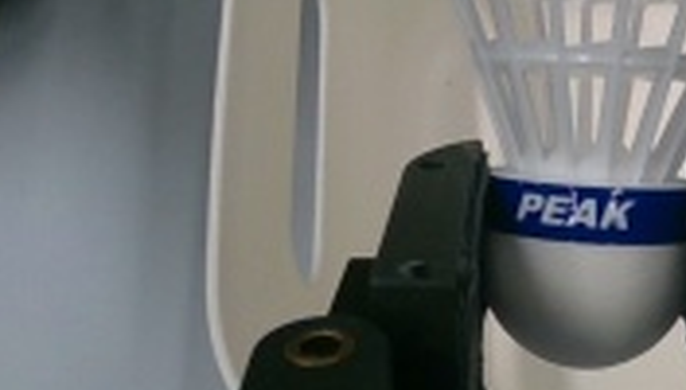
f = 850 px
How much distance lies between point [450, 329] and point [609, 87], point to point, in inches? Looks like 1.1 inches.
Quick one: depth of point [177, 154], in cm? Roughly 32.9 centimetres.
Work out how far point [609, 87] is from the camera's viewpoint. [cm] Estimated at 8.0 centimetres.
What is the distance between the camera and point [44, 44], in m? Close to 0.359 metres.
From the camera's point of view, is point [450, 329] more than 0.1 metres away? No.
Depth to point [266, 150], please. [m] Somewhere near 0.175 metres.
